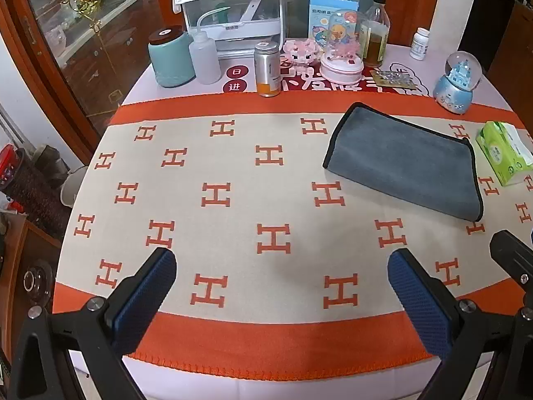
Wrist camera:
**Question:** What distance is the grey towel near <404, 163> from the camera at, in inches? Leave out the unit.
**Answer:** 15.9

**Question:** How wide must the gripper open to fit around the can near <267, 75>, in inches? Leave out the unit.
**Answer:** 2.0

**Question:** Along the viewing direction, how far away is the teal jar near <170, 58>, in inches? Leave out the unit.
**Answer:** 19.7

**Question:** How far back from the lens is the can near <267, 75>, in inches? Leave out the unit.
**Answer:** 18.9

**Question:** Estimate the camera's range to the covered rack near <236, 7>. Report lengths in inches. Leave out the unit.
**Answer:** 19.9

